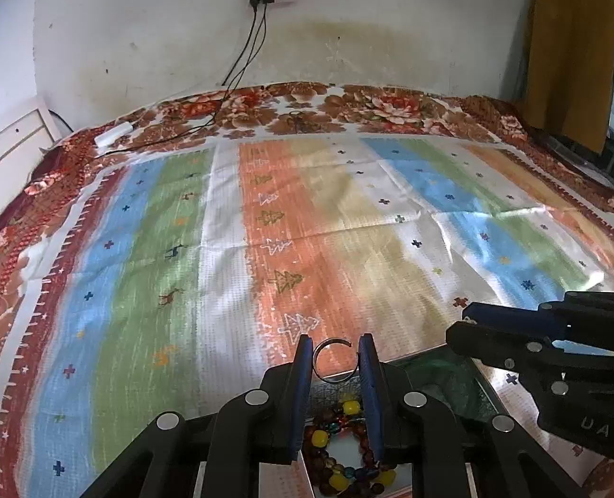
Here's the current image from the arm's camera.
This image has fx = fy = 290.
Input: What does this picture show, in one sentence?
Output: A black gripper is holding a small metal ring above a container of beads on a striped cloth.
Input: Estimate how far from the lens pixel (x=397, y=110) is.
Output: 915 mm
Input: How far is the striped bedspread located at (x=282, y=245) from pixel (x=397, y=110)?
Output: 795 mm
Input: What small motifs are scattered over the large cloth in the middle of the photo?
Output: It has small tree outlines, star-like shapes and little animal figures on it.
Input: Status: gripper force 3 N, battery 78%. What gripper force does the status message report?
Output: The gripper force is 3 N.
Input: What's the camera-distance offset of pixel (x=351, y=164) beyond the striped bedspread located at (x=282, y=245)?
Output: 206 mm
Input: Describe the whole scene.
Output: A black robot gripper holds a thin metal ring over an open container with colorful beads in it. Beneath is a cloth with wide pastel stripes, laid over a floral-patterned cover. A pale wall stands behind, with dark cables hanging down it and a white object lying near the back.
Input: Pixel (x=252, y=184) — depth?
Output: 528 mm
